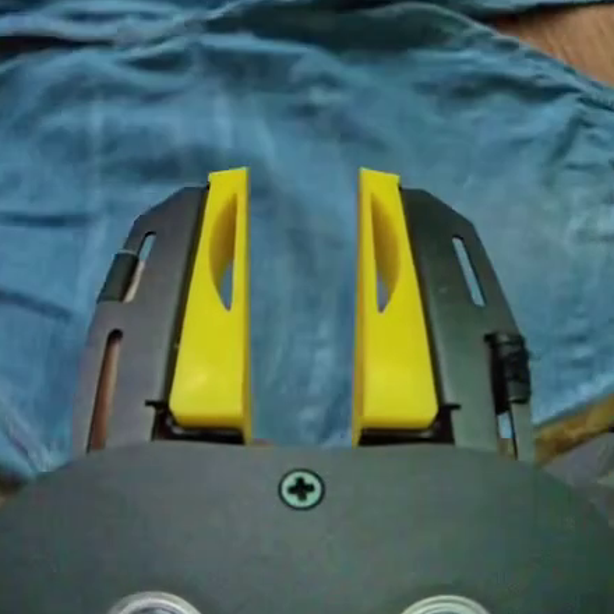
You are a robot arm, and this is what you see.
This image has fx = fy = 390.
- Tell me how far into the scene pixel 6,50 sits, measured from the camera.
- Approx. 0.170 metres.
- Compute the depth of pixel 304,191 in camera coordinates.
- Approx. 0.221 metres.
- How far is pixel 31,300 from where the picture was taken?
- Approx. 0.173 metres.
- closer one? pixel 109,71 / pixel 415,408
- Pixel 415,408.
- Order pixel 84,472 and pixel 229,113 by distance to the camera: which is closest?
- Pixel 84,472.
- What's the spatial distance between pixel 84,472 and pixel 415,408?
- Approx. 0.056 metres.
